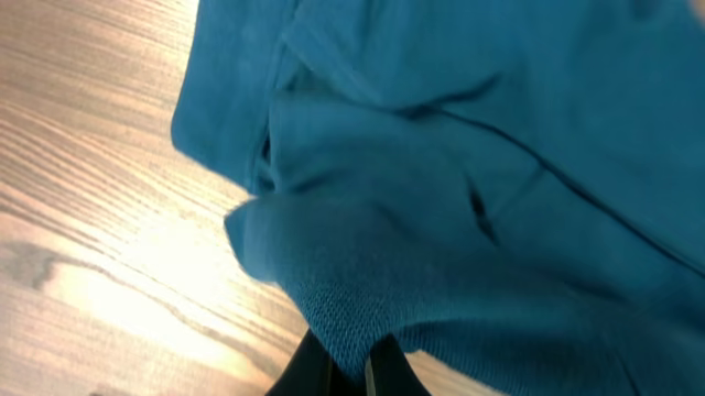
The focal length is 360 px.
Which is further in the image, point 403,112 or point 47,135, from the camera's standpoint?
point 47,135

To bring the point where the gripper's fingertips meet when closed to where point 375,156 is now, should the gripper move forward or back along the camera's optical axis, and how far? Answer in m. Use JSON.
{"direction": "forward", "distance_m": 0.165}

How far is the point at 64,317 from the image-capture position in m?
0.316

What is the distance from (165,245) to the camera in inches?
11.73

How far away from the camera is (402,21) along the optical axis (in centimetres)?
24.8

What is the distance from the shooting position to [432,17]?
0.250 metres

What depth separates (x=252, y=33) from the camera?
0.263 metres

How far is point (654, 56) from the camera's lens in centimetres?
24.8

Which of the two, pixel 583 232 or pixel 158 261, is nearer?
pixel 583 232

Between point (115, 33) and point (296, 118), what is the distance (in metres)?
0.161

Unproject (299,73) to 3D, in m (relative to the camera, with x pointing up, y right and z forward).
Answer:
(0.093, -0.040, 0.264)

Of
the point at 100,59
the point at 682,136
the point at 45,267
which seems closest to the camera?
the point at 682,136

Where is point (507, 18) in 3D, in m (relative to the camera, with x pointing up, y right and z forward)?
(0.127, 0.108, 0.249)

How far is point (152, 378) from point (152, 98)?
246 mm

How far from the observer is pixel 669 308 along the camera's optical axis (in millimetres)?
271

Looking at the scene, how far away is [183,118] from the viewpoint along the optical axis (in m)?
0.274

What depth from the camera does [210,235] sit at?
0.963ft

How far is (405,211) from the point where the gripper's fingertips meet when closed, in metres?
0.164

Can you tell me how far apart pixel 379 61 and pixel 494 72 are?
0.083 metres

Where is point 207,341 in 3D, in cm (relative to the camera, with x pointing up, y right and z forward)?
(-12.4, -12.6, 30.9)

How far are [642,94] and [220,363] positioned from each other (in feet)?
1.294

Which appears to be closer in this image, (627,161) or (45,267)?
(627,161)

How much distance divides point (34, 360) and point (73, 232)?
132 millimetres

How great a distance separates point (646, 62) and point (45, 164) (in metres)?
0.470

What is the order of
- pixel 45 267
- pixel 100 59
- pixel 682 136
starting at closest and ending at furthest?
1. pixel 682 136
2. pixel 100 59
3. pixel 45 267

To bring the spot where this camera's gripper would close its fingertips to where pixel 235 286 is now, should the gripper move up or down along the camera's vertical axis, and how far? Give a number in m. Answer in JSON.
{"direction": "down", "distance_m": 0.040}

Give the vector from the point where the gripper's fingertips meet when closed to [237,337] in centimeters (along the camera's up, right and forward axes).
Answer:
(-8.5, -9.9, 21.0)
